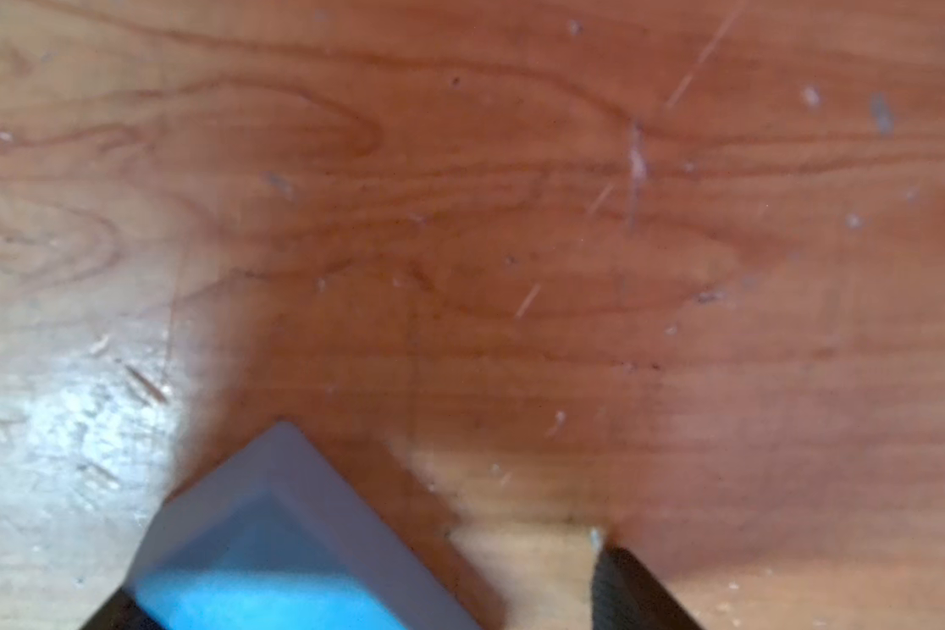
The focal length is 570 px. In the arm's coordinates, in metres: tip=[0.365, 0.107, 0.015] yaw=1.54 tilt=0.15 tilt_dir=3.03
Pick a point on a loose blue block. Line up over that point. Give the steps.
Loose blue block: at (323, 609)
Spot straight below the gripper: (394, 586)
Error right in the image ≈ -0.009 m
Error up in the image ≈ 0.009 m (as if seen from straight overhead; perspective puts the point's pixel below the landing spot)
Image right, in the arm's axes = (cos(yaw), sin(yaw)) = (cos(1.54), sin(1.54)) = (0.031, 1.000)
Image up, in the arm's axes = (-sin(yaw), cos(yaw)) = (-1.000, 0.031)
Move = error right × image right + error up × image up = -0.009 × (0.031, 1.000) + 0.009 × (-1.000, 0.031) = (-0.009, -0.009) m
Target = tip + move = (0.365, 0.107) + (-0.009, -0.009) = (0.356, 0.098) m
Distance to move = √((-0.009)² + (-0.009)²) = 0.013 m
Already lined up (within 0.02 m)? 0.013 < 0.02, so yes
